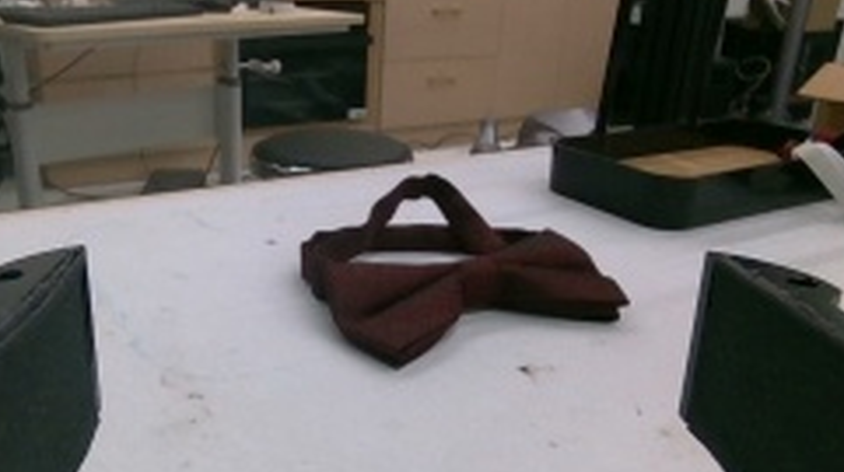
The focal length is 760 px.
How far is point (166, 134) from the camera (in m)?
2.059
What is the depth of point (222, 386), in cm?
25.3
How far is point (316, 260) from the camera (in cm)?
31.8
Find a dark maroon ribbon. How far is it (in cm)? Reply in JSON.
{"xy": [530, 270], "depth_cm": 30.8}
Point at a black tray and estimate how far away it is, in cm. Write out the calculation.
Pixel: (663, 201)
Opposite edges: (551, 188), (802, 165)
Apparent span = sqrt((802 - 551)**2 + (188 - 165)**2) = 252 px
True span ~ 14.2 cm
Depth = focal length * true span / apparent span = 760 * 14.2 / 252 = 42.8 cm
